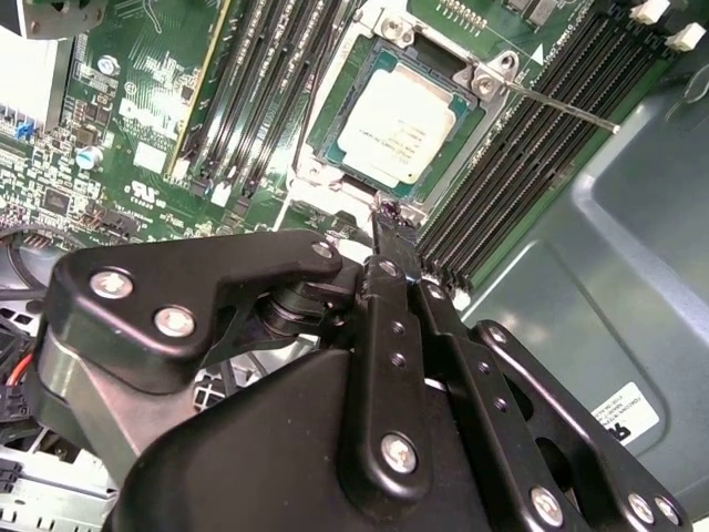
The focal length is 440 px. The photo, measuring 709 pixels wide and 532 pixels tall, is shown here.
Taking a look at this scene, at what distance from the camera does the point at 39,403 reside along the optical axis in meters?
0.07

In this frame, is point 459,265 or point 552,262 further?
point 459,265

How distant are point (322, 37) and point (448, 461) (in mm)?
167

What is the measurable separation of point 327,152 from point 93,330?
15.3 cm

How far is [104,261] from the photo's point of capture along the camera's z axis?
2.88 inches

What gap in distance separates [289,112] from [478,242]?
116 millimetres

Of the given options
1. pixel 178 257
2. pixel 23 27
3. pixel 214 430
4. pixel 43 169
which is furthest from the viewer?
pixel 43 169

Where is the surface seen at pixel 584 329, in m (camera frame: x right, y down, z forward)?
(0.093, 0.027, 0.176)

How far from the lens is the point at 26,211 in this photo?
222 millimetres

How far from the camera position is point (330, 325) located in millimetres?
115

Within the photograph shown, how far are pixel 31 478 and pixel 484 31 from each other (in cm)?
29.6

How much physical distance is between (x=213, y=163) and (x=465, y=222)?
12.7 cm

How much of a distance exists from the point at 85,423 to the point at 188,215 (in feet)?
0.56

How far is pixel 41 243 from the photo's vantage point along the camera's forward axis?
0.23 meters

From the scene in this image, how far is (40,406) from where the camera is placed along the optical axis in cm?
7.5

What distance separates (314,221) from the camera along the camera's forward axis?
0.747 ft

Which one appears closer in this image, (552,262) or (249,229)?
(552,262)

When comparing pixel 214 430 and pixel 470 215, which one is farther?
pixel 470 215

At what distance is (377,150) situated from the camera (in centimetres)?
19.9

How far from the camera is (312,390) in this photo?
0.08 meters

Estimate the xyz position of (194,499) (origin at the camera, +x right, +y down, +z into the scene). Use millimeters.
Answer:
(-19, 28, 51)

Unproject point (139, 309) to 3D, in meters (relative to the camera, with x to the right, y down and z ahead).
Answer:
(-0.033, 0.007, 0.068)

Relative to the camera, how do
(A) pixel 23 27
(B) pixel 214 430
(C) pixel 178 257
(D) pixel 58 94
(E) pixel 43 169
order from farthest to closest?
(E) pixel 43 169, (D) pixel 58 94, (A) pixel 23 27, (C) pixel 178 257, (B) pixel 214 430
